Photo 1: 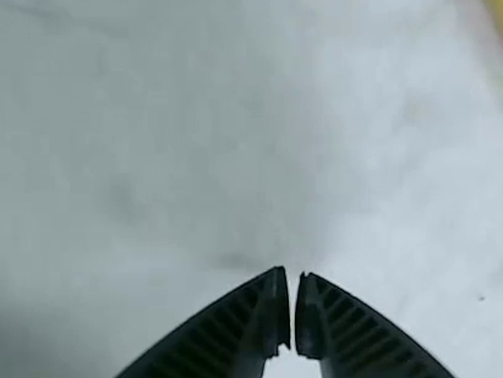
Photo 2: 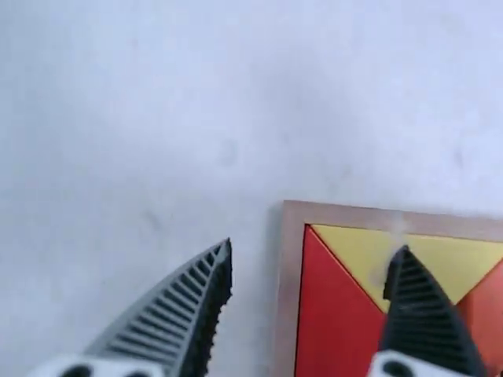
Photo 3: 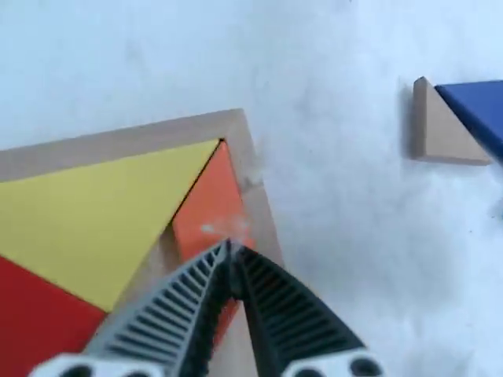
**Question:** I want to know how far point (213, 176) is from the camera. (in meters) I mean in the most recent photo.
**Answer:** Approximately 0.123 m

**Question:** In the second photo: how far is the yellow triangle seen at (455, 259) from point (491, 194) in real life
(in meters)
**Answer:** Approximately 0.042 m

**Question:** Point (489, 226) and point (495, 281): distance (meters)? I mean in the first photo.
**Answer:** Approximately 0.016 m

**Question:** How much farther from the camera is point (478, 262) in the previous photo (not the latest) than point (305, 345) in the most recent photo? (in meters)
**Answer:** 0.074 m

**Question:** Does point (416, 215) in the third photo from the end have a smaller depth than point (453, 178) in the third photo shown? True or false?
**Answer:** True

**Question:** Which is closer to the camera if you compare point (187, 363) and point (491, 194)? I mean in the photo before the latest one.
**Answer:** Point (187, 363)

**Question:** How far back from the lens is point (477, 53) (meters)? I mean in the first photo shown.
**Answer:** Approximately 0.116 m

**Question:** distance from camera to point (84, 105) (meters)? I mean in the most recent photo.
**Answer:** Approximately 0.127 m

